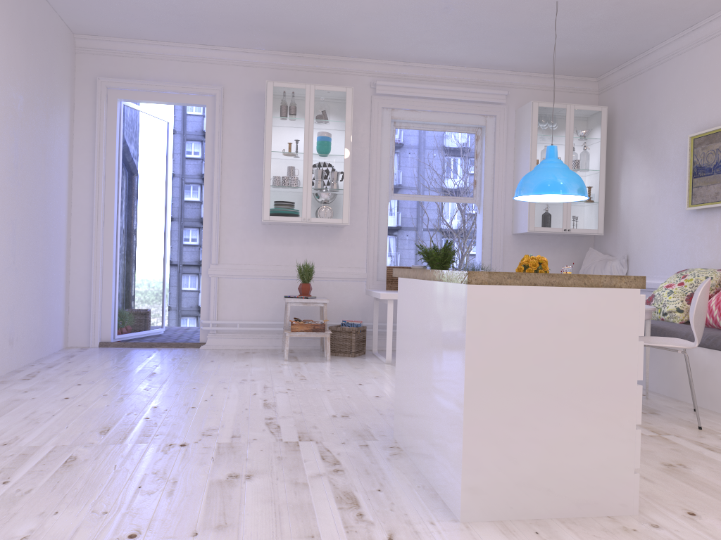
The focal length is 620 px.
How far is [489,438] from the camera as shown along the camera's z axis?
82.8 inches

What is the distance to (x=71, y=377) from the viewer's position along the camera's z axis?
4.42 metres

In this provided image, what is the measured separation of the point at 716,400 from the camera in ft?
12.8

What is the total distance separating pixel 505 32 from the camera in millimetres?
5468

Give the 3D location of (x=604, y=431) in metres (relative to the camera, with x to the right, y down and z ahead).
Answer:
(0.85, 0.56, 2.17)

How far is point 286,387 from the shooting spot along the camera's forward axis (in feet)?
14.0

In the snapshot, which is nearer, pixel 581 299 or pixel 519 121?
pixel 581 299

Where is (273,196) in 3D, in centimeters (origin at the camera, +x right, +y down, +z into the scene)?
(-81, -68, 581)

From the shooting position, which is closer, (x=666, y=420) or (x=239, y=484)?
(x=239, y=484)

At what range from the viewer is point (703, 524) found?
2128 mm

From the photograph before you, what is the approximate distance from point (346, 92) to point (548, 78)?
2.27m

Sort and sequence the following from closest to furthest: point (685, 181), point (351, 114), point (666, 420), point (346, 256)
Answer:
point (666, 420)
point (685, 181)
point (351, 114)
point (346, 256)

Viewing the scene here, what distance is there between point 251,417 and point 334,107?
135 inches

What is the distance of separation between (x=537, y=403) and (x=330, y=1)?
3.90 meters

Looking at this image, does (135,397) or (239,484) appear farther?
(135,397)

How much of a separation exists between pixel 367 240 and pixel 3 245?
3257 mm

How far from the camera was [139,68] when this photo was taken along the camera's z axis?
5.98 metres

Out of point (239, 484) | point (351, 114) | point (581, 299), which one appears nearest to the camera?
point (581, 299)

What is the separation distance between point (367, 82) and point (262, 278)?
7.39 feet

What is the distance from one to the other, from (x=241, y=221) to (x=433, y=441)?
164 inches

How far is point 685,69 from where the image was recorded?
539 centimetres

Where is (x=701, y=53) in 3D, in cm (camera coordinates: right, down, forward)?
(284, -180, 520)

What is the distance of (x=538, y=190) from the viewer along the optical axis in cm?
460
